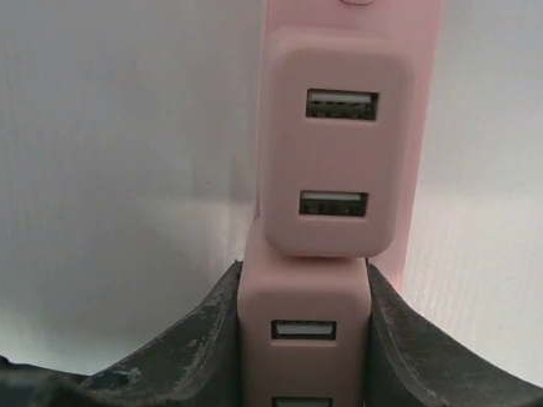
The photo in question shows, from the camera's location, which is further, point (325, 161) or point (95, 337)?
point (95, 337)

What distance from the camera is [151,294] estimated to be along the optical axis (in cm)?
18.3

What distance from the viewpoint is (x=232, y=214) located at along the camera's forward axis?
6.86 inches

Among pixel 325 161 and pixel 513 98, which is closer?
pixel 325 161

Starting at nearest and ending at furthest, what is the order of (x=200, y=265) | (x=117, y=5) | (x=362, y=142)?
(x=362, y=142)
(x=117, y=5)
(x=200, y=265)

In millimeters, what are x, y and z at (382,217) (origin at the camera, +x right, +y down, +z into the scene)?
(20, 3, 97)

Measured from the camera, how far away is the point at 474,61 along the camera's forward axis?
160 millimetres

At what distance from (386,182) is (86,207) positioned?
0.109 m

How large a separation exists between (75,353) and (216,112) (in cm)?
9.8

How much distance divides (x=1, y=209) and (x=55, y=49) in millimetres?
52

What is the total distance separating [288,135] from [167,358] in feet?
0.135

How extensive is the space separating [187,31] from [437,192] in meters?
0.092

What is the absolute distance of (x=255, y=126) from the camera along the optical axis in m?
0.164

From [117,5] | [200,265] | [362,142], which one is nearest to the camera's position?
[362,142]

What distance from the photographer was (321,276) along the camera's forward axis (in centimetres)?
10.3

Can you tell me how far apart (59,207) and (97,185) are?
14mm

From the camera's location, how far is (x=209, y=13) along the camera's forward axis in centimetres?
15.3

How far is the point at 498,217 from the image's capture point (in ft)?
0.584

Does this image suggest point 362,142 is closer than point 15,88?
Yes

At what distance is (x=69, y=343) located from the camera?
0.188m

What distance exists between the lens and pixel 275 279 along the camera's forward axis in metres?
0.103

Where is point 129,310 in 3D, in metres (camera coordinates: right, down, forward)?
(-0.048, 0.036, 0.185)

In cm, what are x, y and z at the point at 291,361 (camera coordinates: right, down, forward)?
(0.4, 3.1, 10.7)
